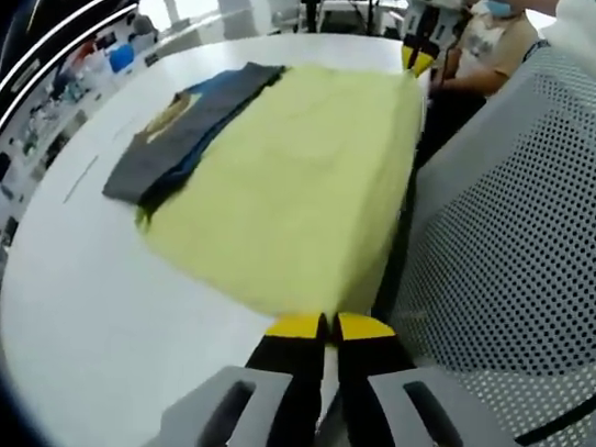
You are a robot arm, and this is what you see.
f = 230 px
The camera sees the surface at column 176, row 56 at a depth of 0.70 metres.
In camera coordinates, the surface at column 183, row 328 has a depth of 0.15 metres.
In this image, the depth of the surface at column 159, row 95 is roughly 0.44 metres.
Measured from the camera, the closer of the surface at column 299, row 178 and the surface at column 217, row 127 is the surface at column 299, row 178.
By my estimate, the surface at column 335, row 19 is 1.46 metres from the camera.
